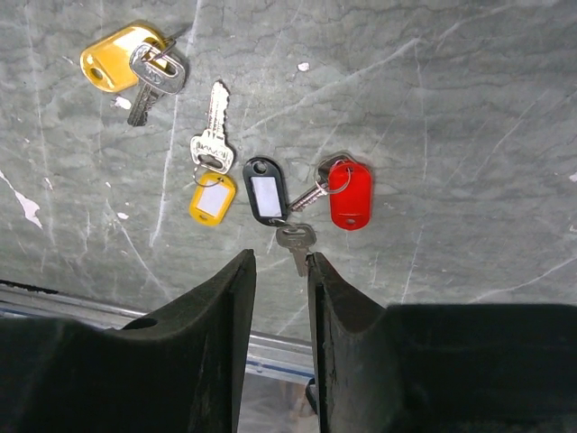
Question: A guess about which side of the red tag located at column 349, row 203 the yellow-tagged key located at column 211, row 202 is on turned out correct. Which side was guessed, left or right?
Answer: left

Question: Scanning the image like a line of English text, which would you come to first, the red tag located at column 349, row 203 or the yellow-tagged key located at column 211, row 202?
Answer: the yellow-tagged key

